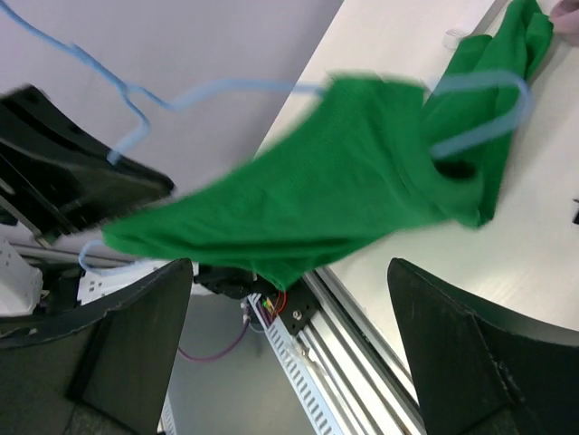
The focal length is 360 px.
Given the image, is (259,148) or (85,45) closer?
(85,45)

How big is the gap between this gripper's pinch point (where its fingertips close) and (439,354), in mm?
69

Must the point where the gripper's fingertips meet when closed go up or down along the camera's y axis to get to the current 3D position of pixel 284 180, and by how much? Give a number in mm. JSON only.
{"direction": "up", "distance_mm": 50}

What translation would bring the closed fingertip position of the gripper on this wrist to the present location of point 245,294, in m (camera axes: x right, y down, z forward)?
(-0.068, 0.087, 0.369)

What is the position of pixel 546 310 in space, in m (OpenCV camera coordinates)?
(0.231, 0.081, 0.319)

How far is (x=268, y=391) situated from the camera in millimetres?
556

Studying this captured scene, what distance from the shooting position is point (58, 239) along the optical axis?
266 mm

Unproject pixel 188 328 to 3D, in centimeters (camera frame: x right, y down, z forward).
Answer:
(-23.2, 23.7, 78.3)

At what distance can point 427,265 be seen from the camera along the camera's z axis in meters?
0.41

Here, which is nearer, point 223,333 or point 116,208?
point 116,208

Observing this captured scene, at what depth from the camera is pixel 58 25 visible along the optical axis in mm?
519

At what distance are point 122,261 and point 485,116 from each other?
0.77 m

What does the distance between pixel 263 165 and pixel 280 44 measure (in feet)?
1.72

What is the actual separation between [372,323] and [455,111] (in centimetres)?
27.4

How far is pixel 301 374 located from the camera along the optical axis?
0.51 meters

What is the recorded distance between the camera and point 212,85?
0.67 metres

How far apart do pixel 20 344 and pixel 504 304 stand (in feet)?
1.27

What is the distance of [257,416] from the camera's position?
561 millimetres

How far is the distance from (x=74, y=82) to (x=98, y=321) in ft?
2.06

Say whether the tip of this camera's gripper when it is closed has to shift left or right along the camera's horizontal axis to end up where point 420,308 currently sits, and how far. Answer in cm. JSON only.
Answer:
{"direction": "right", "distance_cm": 4.3}

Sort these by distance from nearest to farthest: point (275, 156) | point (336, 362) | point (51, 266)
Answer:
1. point (275, 156)
2. point (336, 362)
3. point (51, 266)

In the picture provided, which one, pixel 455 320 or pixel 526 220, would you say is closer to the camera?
pixel 455 320

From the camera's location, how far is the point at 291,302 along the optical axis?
1.809 ft

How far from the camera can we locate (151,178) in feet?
0.82

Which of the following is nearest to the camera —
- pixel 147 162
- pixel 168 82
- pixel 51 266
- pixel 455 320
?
pixel 455 320

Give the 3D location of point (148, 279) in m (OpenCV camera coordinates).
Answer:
(-0.048, 0.019, 0.118)

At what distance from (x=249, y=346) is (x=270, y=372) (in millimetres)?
70
